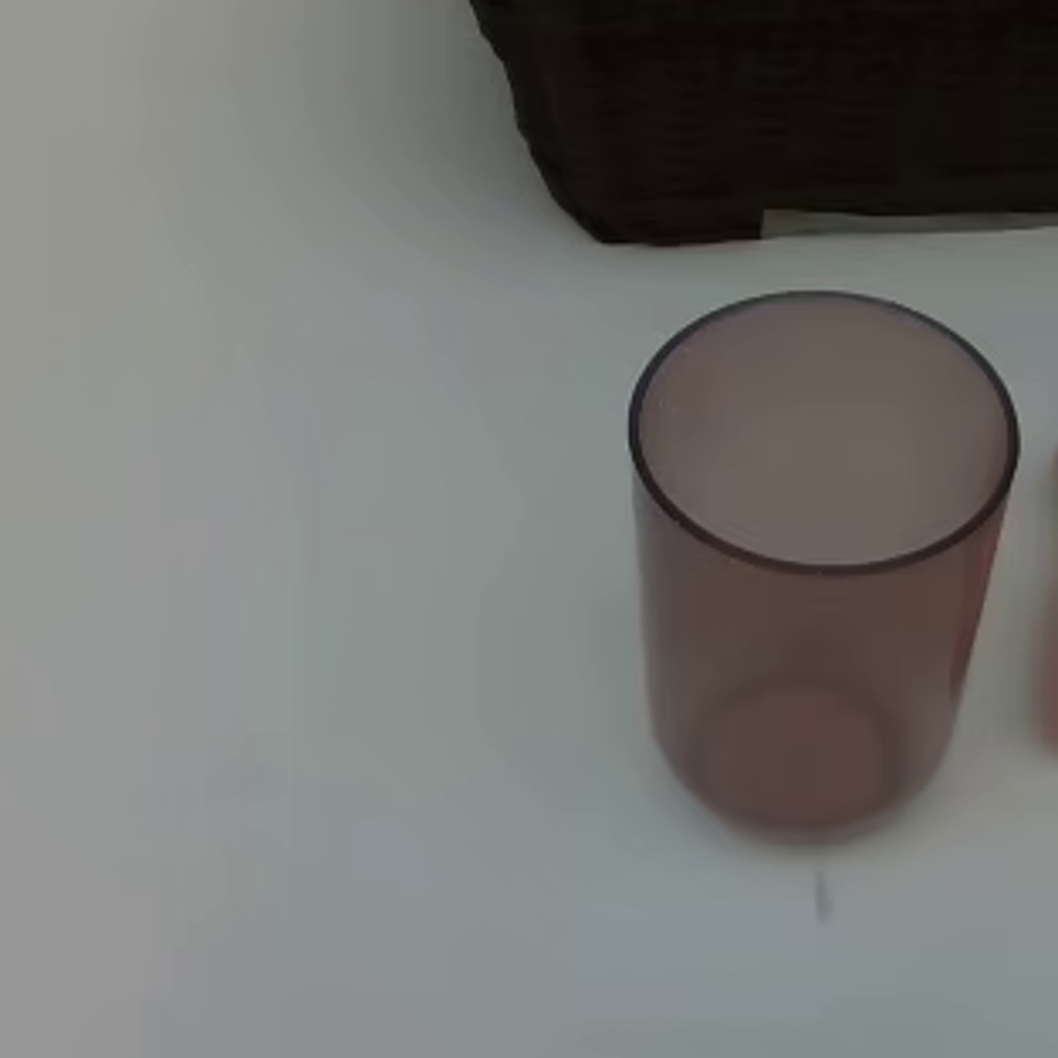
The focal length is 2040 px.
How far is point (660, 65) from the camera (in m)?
0.471
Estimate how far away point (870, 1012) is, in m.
0.399
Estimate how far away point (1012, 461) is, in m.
0.354
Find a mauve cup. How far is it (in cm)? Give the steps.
Position in the image: (823, 437)
Edge pixels: (824, 295), (824, 836)
Size in the image = 836 - 295 = 541 px
Actual size ≈ 10.9 cm
Distance = focal length × actual size / size in the image = 2040 × 10.9 / 541 = 41.1 cm
